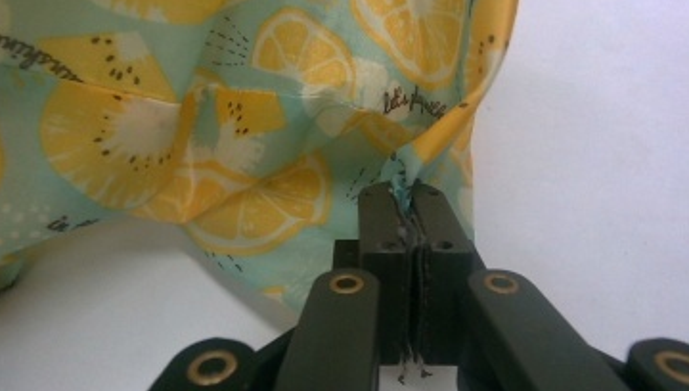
Where along the depth axis is point x=550, y=322, counting from the camera?
A) 0.132 meters
B) 0.061 meters
C) 0.286 meters
B
Check whether the distance from the camera to point x=349, y=273 is below 0.043 meters.
A) Yes
B) No
B
Tell me how far into the scene point x=113, y=330 sits, measured from the camera.
A) 0.229 meters
B) 0.386 meters
C) 0.136 meters
D) 0.081 meters
C
Tell me how far into the scene point x=680, y=321 sits, measured from the camera.
A) 0.210 meters
B) 0.146 meters
B
